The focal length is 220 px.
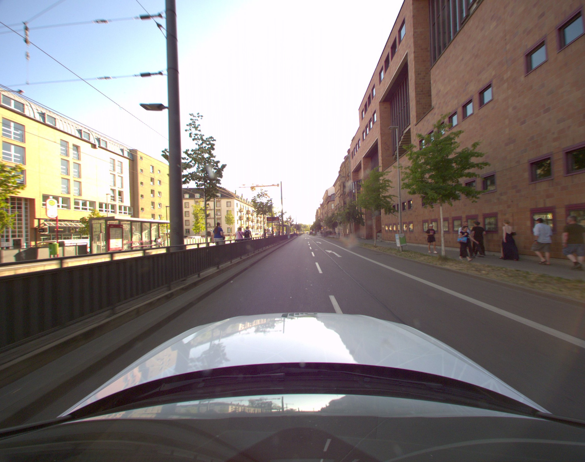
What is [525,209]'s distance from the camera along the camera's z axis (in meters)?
9.20

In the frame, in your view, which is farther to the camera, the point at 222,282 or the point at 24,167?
the point at 24,167

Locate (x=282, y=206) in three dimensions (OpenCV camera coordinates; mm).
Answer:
(-2362, -3785, 35850)

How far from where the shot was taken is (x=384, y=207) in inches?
758

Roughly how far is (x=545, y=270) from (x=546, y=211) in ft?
9.35

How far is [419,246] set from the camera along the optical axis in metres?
17.3

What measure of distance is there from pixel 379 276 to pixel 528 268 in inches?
197

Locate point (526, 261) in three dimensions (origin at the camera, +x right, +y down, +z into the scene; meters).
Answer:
(9.18, 1.26, 8.74)

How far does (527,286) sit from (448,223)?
31.9 ft

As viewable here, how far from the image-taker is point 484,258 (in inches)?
391

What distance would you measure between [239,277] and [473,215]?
42.1 feet

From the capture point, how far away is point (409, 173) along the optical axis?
11.6 metres

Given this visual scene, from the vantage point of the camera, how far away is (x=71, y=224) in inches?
1292

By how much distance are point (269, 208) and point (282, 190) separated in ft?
49.4

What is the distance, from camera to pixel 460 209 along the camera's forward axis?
42.9ft

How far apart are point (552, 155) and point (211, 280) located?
12.9m

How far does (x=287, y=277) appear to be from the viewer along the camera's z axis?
7.44m

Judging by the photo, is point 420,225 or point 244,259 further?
point 420,225

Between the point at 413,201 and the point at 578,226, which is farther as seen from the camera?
the point at 413,201

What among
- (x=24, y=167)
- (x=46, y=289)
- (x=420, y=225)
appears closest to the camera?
(x=46, y=289)

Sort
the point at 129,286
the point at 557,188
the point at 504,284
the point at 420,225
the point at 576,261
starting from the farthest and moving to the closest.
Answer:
1. the point at 420,225
2. the point at 557,188
3. the point at 576,261
4. the point at 504,284
5. the point at 129,286

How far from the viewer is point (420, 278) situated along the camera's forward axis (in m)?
7.16

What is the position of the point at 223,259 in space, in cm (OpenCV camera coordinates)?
(-274, 110, 821)
